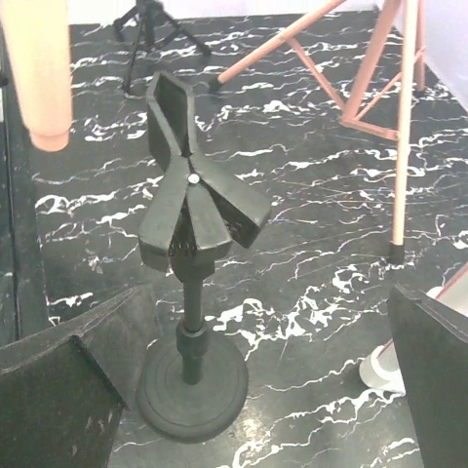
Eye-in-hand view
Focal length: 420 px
What's the distance from my viewpoint to the base disc located at 188,411? [cm] -> 39.2
what sideways move puts the gripper in line with the black stand located at 208,212? [cm] Positive means right. -> -2.3
From the fingertips, how far forward (along the gripper axis) is the black stand located at 208,212? [cm] -> 2.8
am i left of the base disc located at 188,411 -> No
